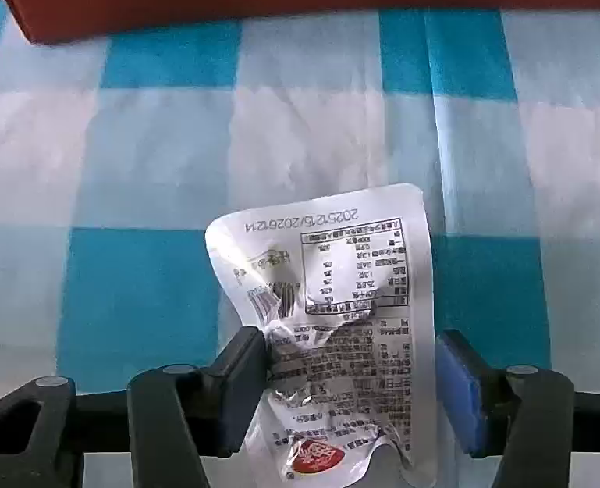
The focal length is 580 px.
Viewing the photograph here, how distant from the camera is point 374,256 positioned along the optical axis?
0.477 ft

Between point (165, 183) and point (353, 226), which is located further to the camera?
point (165, 183)

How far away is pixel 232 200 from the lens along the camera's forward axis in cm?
18.9

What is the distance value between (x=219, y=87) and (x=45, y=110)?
67mm

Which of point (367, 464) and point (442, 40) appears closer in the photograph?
point (367, 464)

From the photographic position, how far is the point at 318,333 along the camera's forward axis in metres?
0.143

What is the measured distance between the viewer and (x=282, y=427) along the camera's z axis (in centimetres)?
14.7

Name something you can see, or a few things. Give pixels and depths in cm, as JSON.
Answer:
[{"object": "checked tablecloth", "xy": [121, 150], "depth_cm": 19.5}, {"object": "crinkled silver snack packet", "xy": [332, 307], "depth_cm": 14.4}]

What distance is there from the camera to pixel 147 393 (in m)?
0.094

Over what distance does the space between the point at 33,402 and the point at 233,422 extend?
0.126ft

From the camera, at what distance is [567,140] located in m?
0.199

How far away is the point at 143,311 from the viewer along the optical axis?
177mm

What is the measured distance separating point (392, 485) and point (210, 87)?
147 millimetres

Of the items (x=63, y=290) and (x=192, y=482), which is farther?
(x=63, y=290)

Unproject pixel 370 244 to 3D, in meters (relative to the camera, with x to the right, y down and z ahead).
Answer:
(0.018, 0.000, 0.146)

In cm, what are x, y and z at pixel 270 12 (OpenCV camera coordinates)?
(-1.3, -8.9, 21.2)

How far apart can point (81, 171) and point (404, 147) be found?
11.3 centimetres

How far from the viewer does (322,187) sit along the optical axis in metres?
0.191
